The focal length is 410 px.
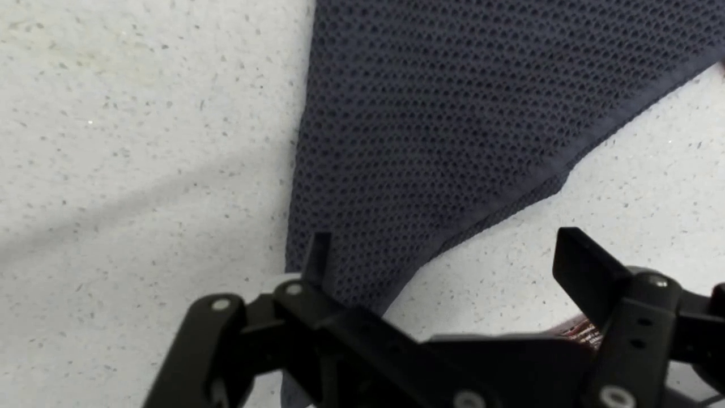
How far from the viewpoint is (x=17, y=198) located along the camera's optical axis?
200 millimetres

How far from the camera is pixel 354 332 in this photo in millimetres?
88

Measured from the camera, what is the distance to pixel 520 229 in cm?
24.9

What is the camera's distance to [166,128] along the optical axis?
7.76 inches

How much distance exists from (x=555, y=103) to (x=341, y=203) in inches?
4.75

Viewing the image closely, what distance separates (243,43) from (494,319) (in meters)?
0.222

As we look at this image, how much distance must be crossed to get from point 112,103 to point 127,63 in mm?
20

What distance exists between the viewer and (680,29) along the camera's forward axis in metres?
0.207

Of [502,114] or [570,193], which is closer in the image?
[502,114]

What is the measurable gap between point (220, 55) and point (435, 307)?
189 mm

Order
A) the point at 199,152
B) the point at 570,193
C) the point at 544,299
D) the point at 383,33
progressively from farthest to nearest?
the point at 544,299
the point at 570,193
the point at 199,152
the point at 383,33

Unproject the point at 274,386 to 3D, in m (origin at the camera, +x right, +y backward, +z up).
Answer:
(-0.059, -0.269, -0.121)

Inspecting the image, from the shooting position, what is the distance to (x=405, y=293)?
25.5 cm

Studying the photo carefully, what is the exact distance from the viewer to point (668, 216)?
26.0 centimetres

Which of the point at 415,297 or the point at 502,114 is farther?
the point at 415,297

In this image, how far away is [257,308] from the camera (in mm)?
114

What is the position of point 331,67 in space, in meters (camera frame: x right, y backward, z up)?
(-0.015, -0.174, 0.055)

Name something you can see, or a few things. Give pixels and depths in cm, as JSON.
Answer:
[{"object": "cloth", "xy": [453, 114], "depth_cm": 20.7}]
